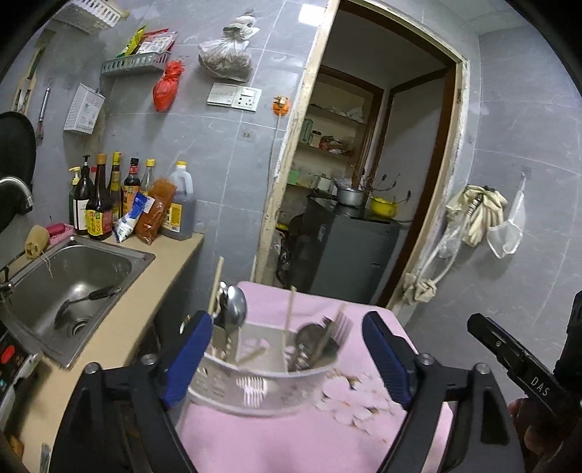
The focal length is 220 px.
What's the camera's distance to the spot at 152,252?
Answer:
It's roughly 22.0in from the lens.
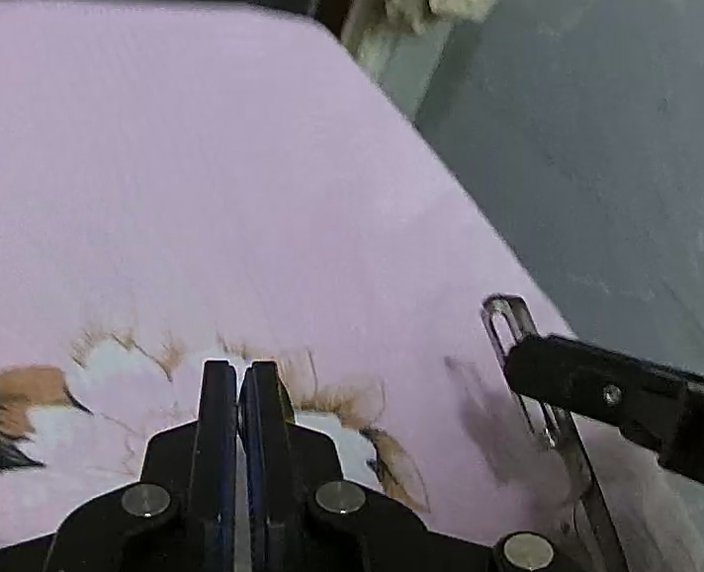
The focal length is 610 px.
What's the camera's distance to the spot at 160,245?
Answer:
It's roughly 8.4in from the lens.
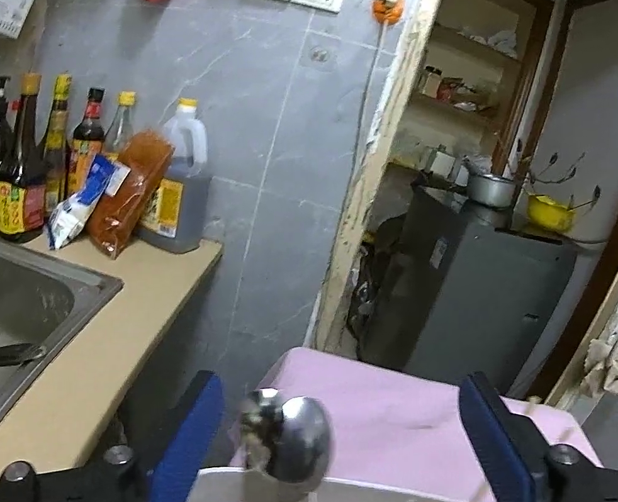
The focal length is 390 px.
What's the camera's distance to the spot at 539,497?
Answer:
It's roughly 2.2in from the lens.
